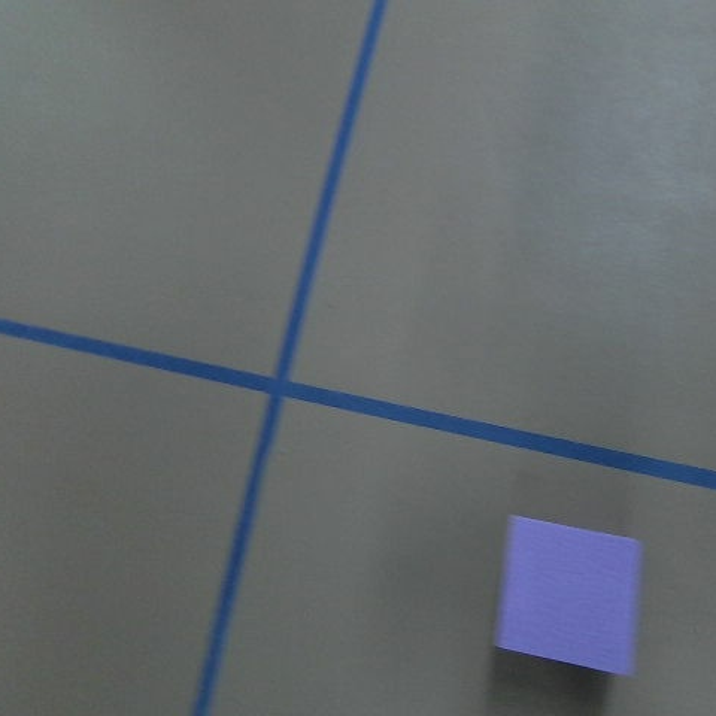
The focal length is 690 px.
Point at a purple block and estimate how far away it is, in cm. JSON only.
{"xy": [570, 582], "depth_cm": 32.4}
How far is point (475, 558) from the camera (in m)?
0.39
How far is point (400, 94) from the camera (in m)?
0.47
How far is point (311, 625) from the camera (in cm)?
39.5
